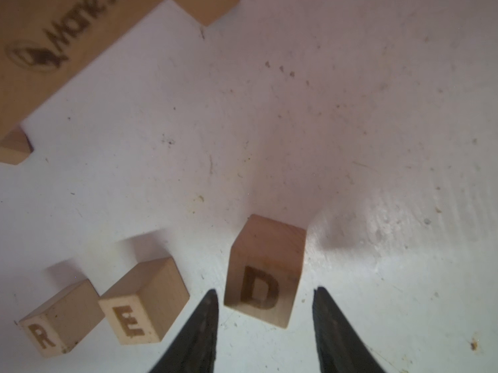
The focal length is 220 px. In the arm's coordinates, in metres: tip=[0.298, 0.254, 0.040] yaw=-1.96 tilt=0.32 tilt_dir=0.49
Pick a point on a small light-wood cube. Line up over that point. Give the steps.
Small light-wood cube: pixel (143, 303)
Going straight down, the gripper lands at: (271, 300)
Error right in the image ≈ -0.069 m
Error up in the image ≈ -0.017 m
Image right, in the arm's axes = (cos(yaw), sin(yaw)) = (cos(-1.96), sin(-1.96)) = (-0.379, -0.925)
Image up, in the arm's axes = (-sin(yaw), cos(yaw)) = (0.925, -0.379)
Move = error right · image right + error up · image up = -0.069 · (-0.379, -0.925) + (-0.017) · (0.925, -0.379) = (0.010, 0.070) m
Goal = tip + move = (0.298, 0.254) + (0.010, 0.070) = (0.308, 0.324) m
Length of the move = √(0.010² + 0.070²) = 0.071 m
Already lined up (within 0.02 m)? 0.071 ≥ 0.02, so no
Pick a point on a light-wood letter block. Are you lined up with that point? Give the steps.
Light-wood letter block: pixel (58, 324)
Going straight down, the gripper lands at: (271, 300)
Error right in the image ≈ -0.145 m
Error up in the image ≈ -0.055 m
Image right, in the arm's axes = (cos(yaw), sin(yaw)) = (cos(-1.96), sin(-1.96)) = (-0.379, -0.925)
Image up, in the arm's axes = (-sin(yaw), cos(yaw)) = (0.925, -0.379)
Move = error right · image right + error up · image up = -0.145 · (-0.379, -0.925) + (-0.055) · (0.925, -0.379) = (0.004, 0.155) m
Goal = tip + move = (0.298, 0.254) + (0.004, 0.155) = (0.302, 0.409) m
Length of the move = √(0.004² + 0.155²) = 0.155 m
Lined up (within 0.02 m)? 0.155 ≥ 0.02, so no
